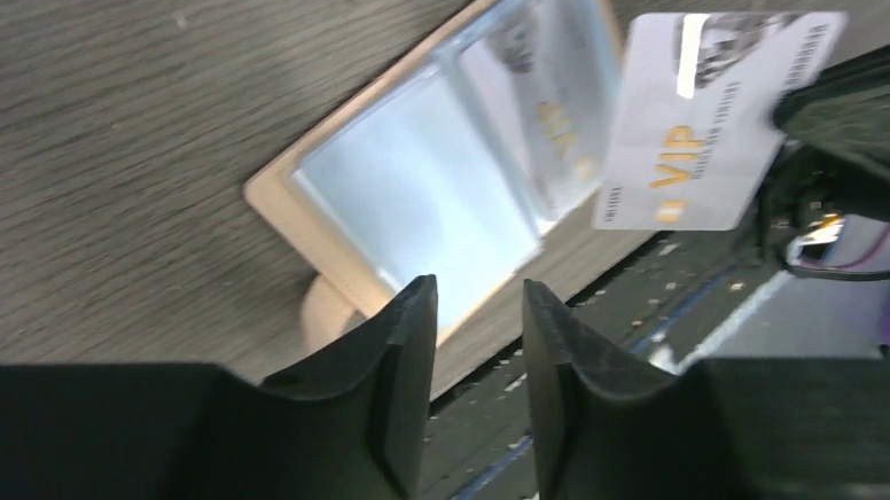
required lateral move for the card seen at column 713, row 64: right
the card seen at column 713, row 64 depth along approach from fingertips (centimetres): 4
